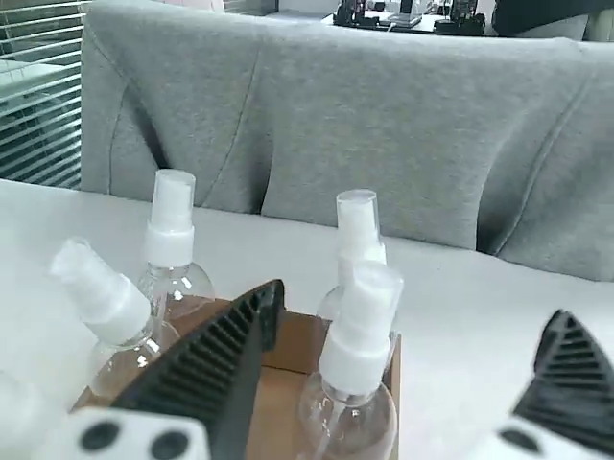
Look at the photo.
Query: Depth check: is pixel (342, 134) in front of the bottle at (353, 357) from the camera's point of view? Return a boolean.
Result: false
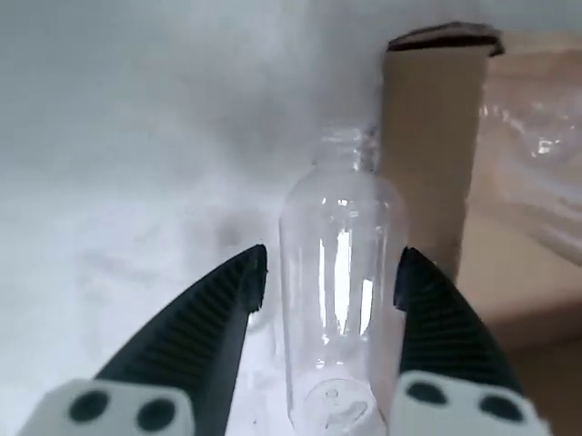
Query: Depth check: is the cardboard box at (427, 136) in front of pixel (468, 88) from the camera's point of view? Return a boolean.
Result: false
